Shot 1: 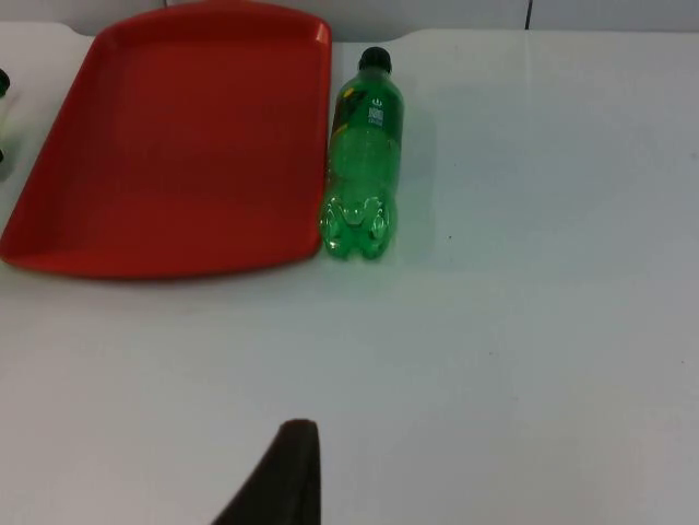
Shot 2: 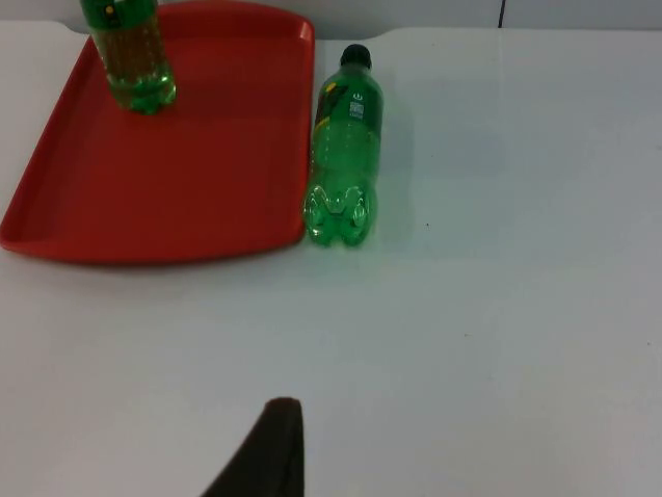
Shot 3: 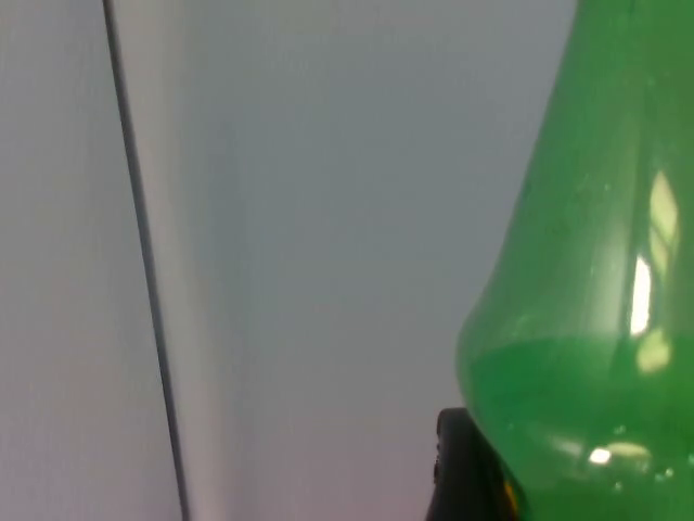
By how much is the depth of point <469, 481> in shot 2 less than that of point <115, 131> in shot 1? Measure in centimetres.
25.2 cm
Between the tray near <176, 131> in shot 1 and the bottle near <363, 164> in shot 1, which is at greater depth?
the tray
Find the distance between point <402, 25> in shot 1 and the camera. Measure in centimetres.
73.1 cm
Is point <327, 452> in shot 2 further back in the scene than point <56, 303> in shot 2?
no
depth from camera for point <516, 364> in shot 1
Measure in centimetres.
44.8 cm
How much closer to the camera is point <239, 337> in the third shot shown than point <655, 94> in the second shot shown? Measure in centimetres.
40.2 cm
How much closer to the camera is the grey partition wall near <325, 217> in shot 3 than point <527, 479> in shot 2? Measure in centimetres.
14.9 cm
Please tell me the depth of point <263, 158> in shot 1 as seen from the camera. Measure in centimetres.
59.9 cm
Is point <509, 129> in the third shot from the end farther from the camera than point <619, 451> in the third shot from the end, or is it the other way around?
point <509, 129> in the third shot from the end
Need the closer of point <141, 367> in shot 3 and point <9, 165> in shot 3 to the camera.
point <9, 165> in shot 3
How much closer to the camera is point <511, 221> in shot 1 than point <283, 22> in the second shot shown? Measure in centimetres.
18.7 cm
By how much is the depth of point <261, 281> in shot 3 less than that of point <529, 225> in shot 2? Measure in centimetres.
29.6 cm
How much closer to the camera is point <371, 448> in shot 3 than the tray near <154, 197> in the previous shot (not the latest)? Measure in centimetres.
30.0 cm
